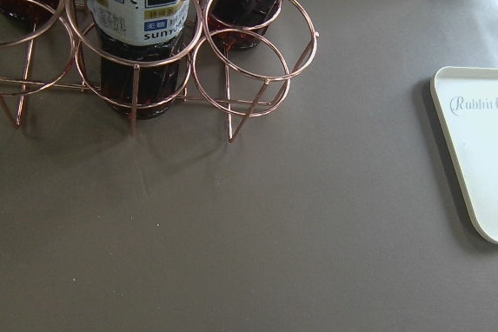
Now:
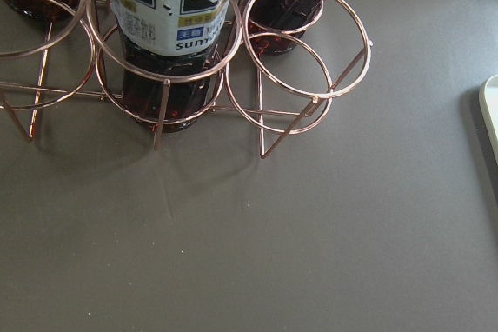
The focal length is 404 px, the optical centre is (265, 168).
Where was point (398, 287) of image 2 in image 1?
[356, 256]
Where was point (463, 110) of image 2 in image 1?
[416, 100]
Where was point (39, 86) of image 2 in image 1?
[25, 79]
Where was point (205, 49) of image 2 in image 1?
[170, 39]
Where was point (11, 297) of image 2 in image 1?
[2, 266]
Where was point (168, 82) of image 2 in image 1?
[137, 66]
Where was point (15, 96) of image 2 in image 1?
[4, 88]
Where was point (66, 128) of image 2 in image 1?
[50, 117]
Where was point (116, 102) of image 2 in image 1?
[94, 90]
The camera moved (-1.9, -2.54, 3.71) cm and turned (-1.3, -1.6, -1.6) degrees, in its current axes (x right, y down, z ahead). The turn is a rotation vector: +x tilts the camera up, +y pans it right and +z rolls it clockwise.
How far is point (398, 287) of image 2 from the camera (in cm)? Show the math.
In image 1: (356, 256)
Lens distortion: small
With the camera's turn undone = (356, 256) rotated by (1.3, 1.6, 1.6) degrees = (365, 250)
Disparity in y = 250 - 287 = -37 px
Pixels from centre = 250 - 168 = 82 px
Depth = (focal length × move down - pixels from centre × move ahead) / disparity = (404 × (-2.54) - 82 × 3.71) / (-37) = (-1026.16 - 304.22) / (-37) = -1330.38 / (-37) = 36.0 cm
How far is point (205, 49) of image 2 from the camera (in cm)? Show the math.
In image 1: (170, 39)
Lens distortion: small
With the camera's turn undone = (170, 39) rotated by (1.3, 1.6, 1.6) degrees = (185, 27)
Disparity in y = 27 - 49 = -22 px
Pixels from centre = 27 - 168 = -141 px
Depth = (focal length × move down - pixels from centre × move ahead) / disparity = (404 × (-2.54) - (-141) × 3.71) / (-22) = (-1026.16 - (-523.11)) / (-22) = -503.05 / (-22) = 22.9 cm
